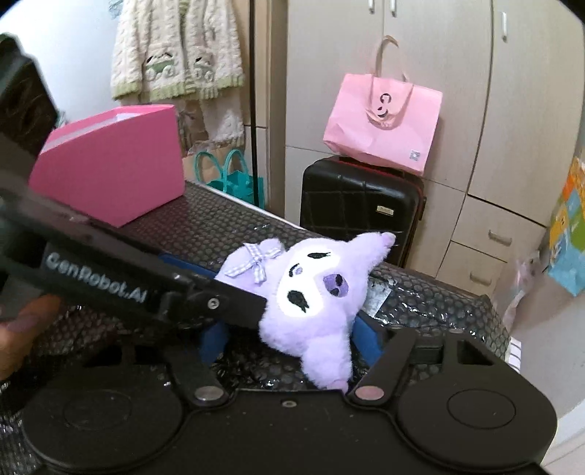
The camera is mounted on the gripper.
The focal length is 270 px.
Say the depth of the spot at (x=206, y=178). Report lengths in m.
Estimated at 1.111 meters.
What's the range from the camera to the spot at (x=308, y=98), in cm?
It's roughly 85.8 centimeters from the lens.
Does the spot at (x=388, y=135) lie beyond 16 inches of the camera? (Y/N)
Y
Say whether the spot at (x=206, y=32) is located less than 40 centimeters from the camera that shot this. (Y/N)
N
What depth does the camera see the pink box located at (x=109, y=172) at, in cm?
Roughly 21.7 centimeters from the viewpoint.
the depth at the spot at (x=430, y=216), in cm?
Close to 85.0 centimeters.
